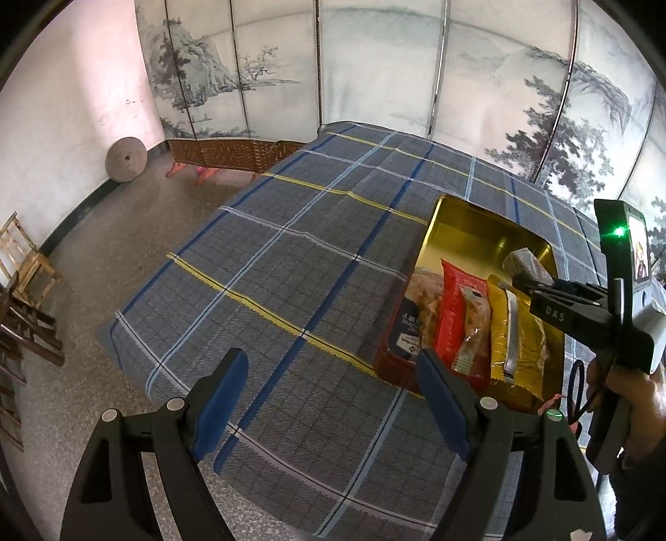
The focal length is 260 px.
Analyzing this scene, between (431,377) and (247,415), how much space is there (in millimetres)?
163

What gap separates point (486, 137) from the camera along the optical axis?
0.77 m

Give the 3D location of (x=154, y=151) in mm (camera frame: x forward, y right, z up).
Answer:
(2003, -1919, 1421)

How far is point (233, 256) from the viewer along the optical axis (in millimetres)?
292

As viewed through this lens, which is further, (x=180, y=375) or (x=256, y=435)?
(x=180, y=375)

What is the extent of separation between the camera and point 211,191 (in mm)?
1530

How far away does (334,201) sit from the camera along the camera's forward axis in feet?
1.17

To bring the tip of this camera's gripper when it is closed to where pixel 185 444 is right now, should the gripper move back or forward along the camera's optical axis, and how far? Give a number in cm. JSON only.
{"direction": "back", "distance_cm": 7.7}

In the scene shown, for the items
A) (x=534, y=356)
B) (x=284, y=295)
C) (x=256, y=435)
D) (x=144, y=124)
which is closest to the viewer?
(x=534, y=356)

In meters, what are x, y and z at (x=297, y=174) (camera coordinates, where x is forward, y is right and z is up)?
(0.406, -0.059, 0.185)

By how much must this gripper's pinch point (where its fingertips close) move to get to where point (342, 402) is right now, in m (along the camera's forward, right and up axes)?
(0.064, 0.009, -0.064)

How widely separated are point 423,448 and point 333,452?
7.4 cm

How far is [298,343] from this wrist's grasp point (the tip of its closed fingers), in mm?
104

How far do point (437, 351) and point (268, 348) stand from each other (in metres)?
0.14

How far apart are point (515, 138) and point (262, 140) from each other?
1274mm

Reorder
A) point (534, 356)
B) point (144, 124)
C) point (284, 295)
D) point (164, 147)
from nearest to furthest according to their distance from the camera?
point (534, 356) → point (284, 295) → point (144, 124) → point (164, 147)

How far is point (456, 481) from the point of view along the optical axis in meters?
0.14

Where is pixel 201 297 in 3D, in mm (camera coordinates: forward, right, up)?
(256, -143, -16)

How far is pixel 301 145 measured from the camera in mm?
1185

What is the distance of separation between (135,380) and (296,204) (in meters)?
0.30

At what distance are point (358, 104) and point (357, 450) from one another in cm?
116.3

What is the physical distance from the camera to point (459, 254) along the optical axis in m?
0.29

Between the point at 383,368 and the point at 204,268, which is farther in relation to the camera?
the point at 204,268

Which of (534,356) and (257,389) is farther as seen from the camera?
(257,389)

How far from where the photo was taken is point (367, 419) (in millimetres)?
186

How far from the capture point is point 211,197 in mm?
1486

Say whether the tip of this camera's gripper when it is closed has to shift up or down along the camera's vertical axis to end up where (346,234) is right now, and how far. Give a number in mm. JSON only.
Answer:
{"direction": "up", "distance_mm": 94}
